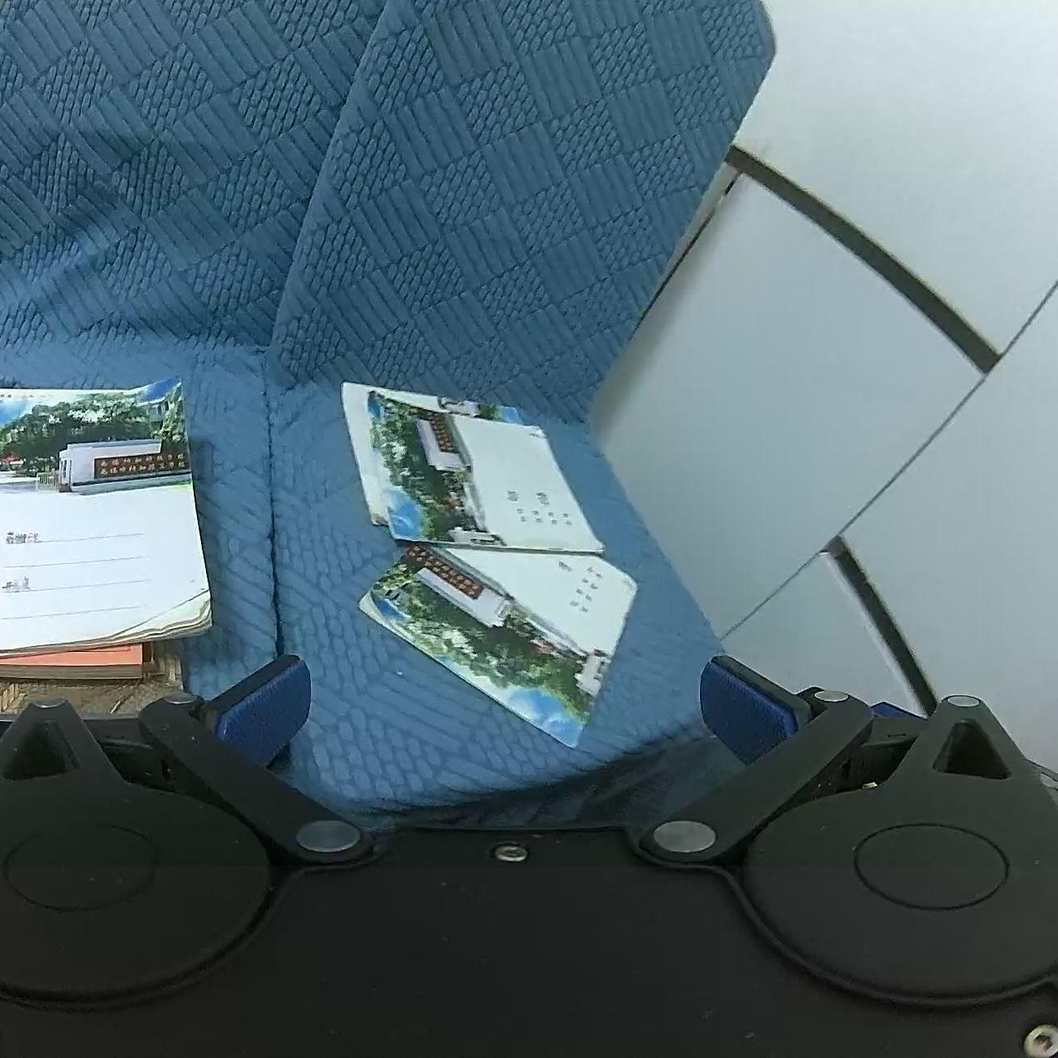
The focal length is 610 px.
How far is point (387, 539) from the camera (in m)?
0.465
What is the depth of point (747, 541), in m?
0.634
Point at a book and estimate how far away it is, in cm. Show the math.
Pixel: (532, 630)
Opposite edges: (412, 545), (607, 667)
Span in the image = sqrt((607 - 412)**2 + (667 - 545)**2) = 230 px
True span ~ 18.1 cm
Depth = focal length * true span / span in the image = 610 * 18.1 / 230 = 48.0 cm
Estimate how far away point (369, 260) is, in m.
0.491
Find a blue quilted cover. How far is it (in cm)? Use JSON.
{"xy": [269, 203], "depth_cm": 45.5}
